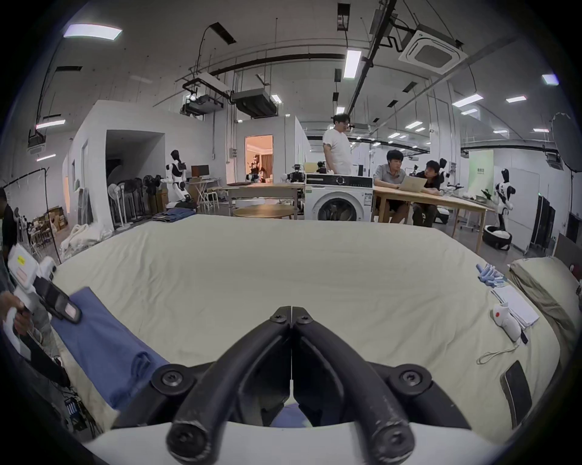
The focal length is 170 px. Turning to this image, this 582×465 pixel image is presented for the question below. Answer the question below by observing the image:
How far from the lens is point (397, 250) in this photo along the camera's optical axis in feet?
1.95

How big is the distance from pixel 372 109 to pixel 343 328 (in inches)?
411.81

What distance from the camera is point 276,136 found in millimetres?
5734

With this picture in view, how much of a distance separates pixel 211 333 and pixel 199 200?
478.5 centimetres

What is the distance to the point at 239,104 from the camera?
4.33 metres

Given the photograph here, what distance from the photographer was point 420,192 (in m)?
1.60

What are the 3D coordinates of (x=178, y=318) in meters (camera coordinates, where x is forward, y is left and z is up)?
(0.273, 0.228, -0.175)

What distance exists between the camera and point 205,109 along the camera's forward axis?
4.49 meters

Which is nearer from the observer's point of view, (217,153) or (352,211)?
(352,211)

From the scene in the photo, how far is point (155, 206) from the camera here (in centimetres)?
373.6

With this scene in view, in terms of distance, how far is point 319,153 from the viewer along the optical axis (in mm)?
8106

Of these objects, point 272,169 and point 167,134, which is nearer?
point 167,134

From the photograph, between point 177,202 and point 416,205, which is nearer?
point 416,205

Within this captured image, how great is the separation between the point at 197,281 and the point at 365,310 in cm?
41.4

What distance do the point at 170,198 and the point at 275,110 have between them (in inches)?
185.68

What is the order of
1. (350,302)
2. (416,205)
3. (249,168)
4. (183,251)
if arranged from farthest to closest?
(249,168)
(416,205)
(183,251)
(350,302)

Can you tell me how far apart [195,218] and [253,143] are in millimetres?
6315

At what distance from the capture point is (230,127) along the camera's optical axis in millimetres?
5391

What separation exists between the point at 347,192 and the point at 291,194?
556 mm

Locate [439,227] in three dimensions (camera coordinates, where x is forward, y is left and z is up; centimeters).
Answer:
(291.8, -334.2, 12.2)

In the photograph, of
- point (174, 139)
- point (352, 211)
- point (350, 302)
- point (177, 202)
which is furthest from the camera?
point (174, 139)

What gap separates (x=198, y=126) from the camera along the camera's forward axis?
4.75 metres

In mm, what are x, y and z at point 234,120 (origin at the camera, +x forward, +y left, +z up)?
(5460, 2164, 4266)
